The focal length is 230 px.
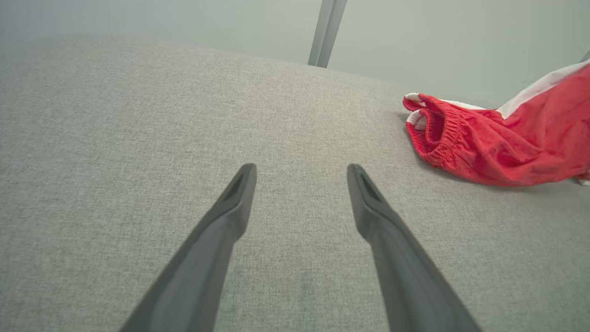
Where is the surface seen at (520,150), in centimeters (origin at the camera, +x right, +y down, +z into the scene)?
(25.6, -1.7, 24.4)

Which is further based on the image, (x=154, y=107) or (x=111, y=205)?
(x=154, y=107)

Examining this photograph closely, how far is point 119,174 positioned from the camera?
0.580ft

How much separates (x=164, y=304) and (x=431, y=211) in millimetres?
229

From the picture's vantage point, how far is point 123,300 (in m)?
0.130

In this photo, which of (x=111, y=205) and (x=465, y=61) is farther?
(x=465, y=61)

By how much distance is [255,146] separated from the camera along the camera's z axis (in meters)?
0.224

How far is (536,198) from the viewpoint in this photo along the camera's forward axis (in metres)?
0.267

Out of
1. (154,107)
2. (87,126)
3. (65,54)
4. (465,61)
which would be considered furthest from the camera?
(465,61)

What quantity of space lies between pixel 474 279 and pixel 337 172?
0.472 ft

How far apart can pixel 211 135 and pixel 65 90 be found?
0.176 metres

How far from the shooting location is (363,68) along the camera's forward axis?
0.771 m

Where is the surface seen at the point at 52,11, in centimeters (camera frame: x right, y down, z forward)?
(-68.6, -43.3, 57.3)

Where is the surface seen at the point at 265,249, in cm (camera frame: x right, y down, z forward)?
(-2.0, 5.9, 16.4)

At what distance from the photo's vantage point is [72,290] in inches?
5.00

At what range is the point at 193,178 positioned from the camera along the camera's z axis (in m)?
0.187

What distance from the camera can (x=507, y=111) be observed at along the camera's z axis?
0.981ft

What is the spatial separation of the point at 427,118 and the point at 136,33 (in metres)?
0.800

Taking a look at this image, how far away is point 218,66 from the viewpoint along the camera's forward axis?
1.093 ft

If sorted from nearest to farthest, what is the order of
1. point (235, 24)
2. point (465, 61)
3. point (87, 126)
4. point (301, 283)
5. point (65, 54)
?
point (301, 283)
point (87, 126)
point (65, 54)
point (235, 24)
point (465, 61)

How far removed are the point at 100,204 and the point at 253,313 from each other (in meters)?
0.131

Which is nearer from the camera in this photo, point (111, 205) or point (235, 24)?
point (111, 205)

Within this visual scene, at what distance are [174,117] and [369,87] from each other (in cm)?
31.7
